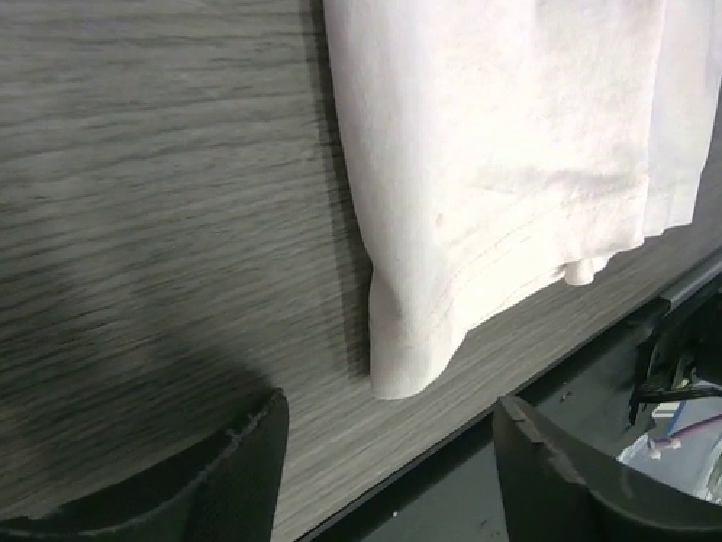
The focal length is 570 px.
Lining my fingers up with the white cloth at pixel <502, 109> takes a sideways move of 0.033 m to the right.
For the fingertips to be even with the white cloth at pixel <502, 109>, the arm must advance 0.077 m.
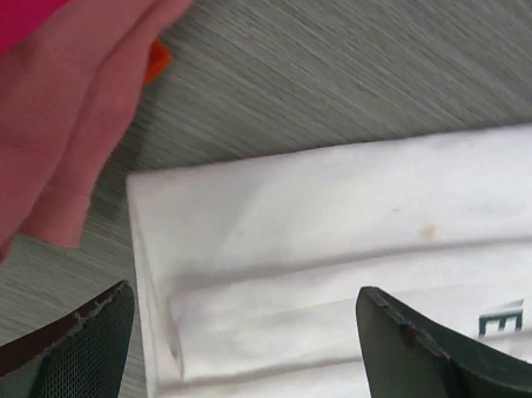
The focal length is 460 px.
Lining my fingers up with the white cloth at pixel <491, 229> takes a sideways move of 0.132 m to the right.
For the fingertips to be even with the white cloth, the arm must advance 0.083 m.
